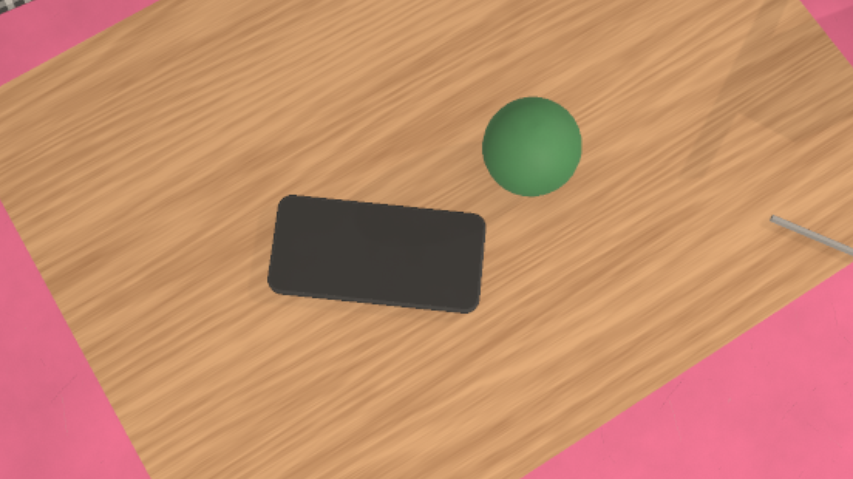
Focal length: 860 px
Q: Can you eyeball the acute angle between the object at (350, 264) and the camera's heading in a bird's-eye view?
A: About 89 degrees
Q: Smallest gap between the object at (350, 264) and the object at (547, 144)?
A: About 2.6 centimetres
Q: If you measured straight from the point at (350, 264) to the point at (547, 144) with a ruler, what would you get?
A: About 15.5 centimetres
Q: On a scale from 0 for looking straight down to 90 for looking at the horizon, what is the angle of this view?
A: About 14 degrees
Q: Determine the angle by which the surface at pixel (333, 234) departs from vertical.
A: About 90 degrees
